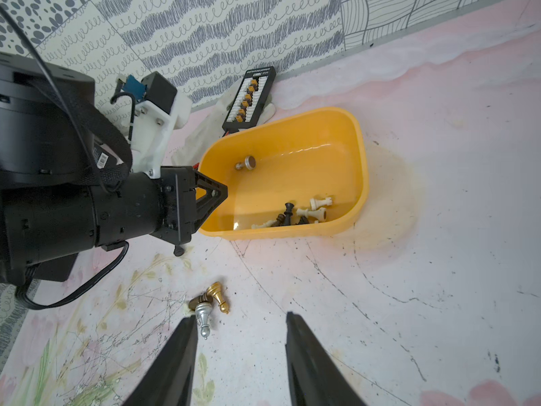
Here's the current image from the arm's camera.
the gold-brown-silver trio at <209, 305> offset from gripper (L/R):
Left by 1.7 inches.
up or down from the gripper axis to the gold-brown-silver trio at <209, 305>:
Down.
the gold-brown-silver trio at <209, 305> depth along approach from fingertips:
6.7 inches.
